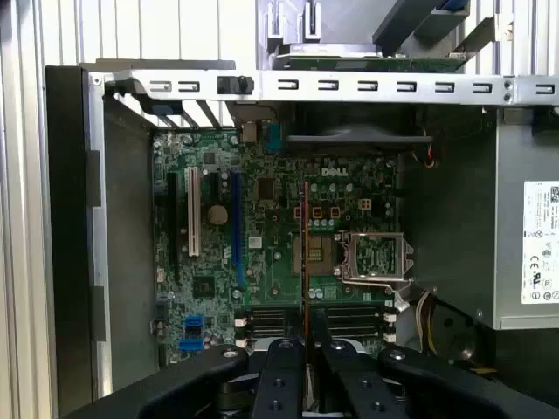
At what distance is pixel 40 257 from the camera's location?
350 millimetres

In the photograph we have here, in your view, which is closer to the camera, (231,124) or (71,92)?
(71,92)

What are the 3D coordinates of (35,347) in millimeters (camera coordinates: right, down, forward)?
(-253, 139, 353)

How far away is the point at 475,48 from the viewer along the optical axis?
0.267 m

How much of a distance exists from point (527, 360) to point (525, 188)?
192 millimetres

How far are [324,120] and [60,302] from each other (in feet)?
0.601

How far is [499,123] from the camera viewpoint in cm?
21.0

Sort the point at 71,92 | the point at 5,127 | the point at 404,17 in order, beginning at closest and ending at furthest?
the point at 71,92, the point at 404,17, the point at 5,127

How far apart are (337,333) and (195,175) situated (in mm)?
213

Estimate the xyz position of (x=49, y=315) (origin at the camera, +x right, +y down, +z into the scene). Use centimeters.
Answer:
(-24.0, 10.6, 35.5)

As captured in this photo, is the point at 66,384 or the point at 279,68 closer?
the point at 66,384

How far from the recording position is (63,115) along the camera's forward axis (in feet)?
0.605

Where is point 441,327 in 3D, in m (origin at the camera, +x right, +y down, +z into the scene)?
(0.176, 0.125, 0.374)

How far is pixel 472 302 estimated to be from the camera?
9.40 inches

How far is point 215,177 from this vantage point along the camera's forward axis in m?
0.338

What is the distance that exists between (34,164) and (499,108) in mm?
405

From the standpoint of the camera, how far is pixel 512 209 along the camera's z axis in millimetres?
214

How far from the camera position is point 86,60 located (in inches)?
13.48

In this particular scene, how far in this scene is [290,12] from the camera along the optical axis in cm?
34.3

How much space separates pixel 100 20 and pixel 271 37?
17.4cm

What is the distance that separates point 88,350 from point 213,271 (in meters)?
0.165

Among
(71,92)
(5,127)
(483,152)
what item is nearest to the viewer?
(71,92)

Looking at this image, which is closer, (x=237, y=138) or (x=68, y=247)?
(x=68, y=247)
